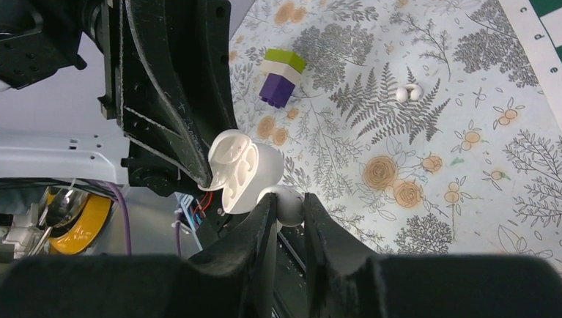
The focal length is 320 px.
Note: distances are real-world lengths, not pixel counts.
Question: How far apart, point to point, are pixel x=545, y=6 and pixel x=319, y=93? Round it.
Answer: 26 centimeters

Question: What is the depth value of pixel x=319, y=93? Round it.
Answer: 45 centimeters

Question: Estimate depth: pixel x=111, y=8. Round it.
Answer: 19 centimeters

